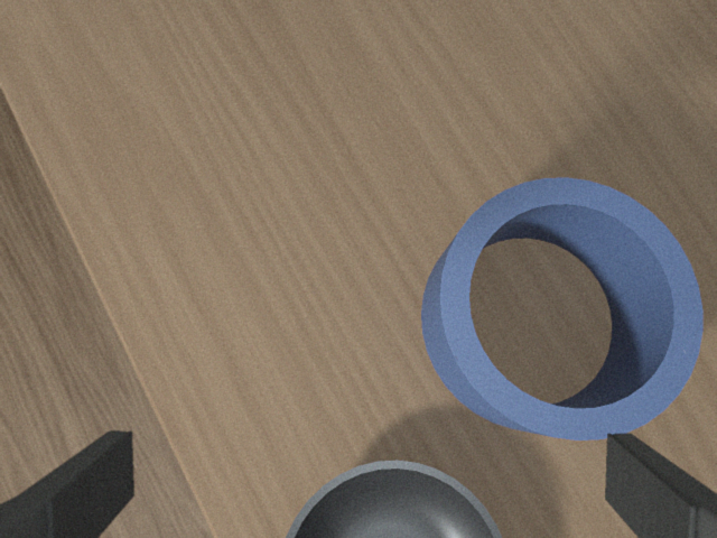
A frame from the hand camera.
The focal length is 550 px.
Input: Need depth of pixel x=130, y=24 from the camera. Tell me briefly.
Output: The camera is separated from pixel x=130, y=24 by 0.277 meters.
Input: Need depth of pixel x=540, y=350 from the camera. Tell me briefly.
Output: The camera is separated from pixel x=540, y=350 by 0.248 meters.
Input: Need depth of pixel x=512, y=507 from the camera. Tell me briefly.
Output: The camera is separated from pixel x=512, y=507 by 0.233 meters.
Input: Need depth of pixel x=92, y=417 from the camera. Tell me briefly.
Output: The camera is separated from pixel x=92, y=417 by 0.917 meters.
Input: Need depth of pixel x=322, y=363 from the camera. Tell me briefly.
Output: The camera is separated from pixel x=322, y=363 by 0.243 meters.
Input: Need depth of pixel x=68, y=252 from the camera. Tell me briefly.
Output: The camera is separated from pixel x=68, y=252 by 0.977 meters.
